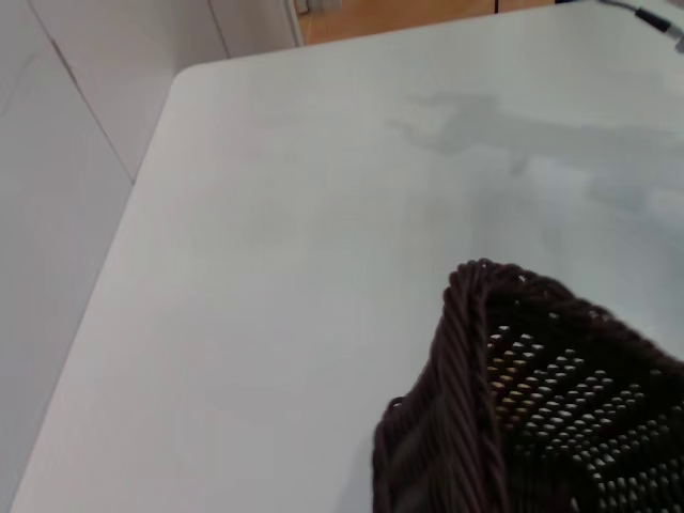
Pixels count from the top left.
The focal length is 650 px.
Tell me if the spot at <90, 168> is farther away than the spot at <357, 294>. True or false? true
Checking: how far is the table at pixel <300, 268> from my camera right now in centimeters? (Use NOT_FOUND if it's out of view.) 55.3 centimetres
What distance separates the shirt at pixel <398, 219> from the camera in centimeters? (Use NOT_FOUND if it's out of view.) NOT_FOUND
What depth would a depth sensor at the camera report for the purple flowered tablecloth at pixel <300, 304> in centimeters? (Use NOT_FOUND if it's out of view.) NOT_FOUND
